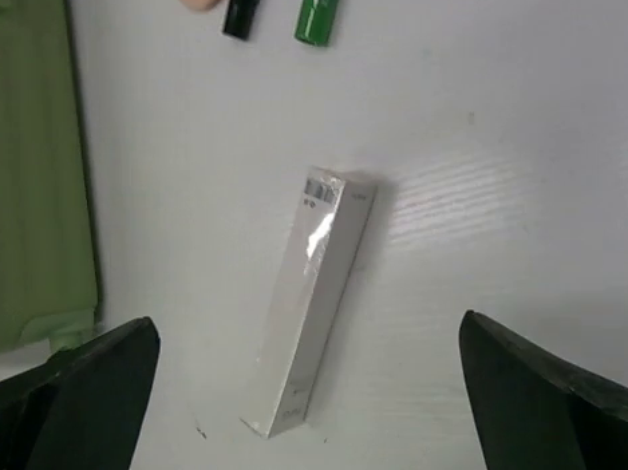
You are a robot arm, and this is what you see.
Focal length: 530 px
Operator: Does the slim white box located at (334, 206) measure wider than 2 centimetres across? True or false?
Robot: true
Operator: how big is the slim white box located at (334, 206) lengthwise
Reply in plain English.
Robot: close to 16.5 centimetres
